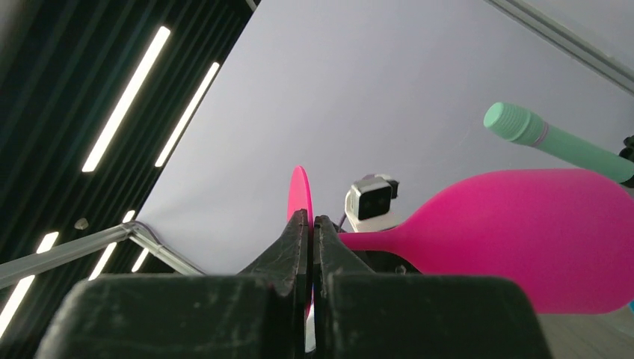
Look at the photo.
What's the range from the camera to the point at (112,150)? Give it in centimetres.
230.3

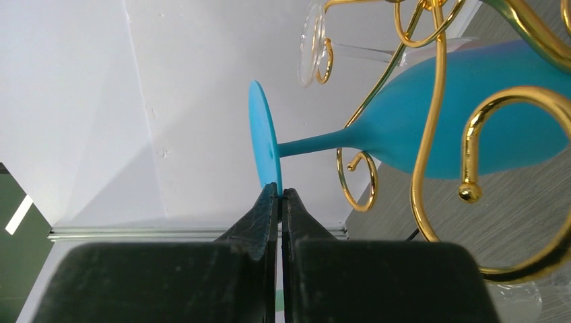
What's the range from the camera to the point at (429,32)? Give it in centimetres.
53.6

